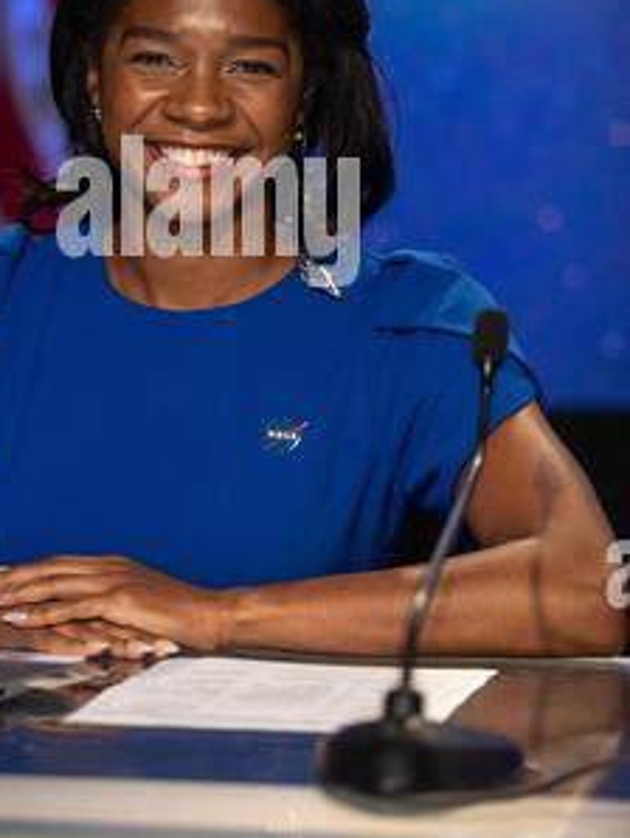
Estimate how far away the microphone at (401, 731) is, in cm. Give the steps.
Edge pixels: (484, 308), (500, 788)
Physical size parallel to the image plane ~ 25.2 cm
Size in pixels = sqrt((500 - 484)**2 + (788 - 308)**2) = 480 px
Focal length ~ 8270 px
Depth = focal length * physical size / size in pixels = 8270 * 25.2 / 480 = 434.2 cm
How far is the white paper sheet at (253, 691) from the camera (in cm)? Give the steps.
Edge pixels: (101, 690), (464, 701)
Physical size parallel to the image plane ~ 20.0 cm
Size in pixels = sqrt((464 - 101)**2 + (701 - 690)**2) = 363 px
Depth = focal length * physical size / size in pixels = 8270 * 20.0 / 363 = 455.6 cm
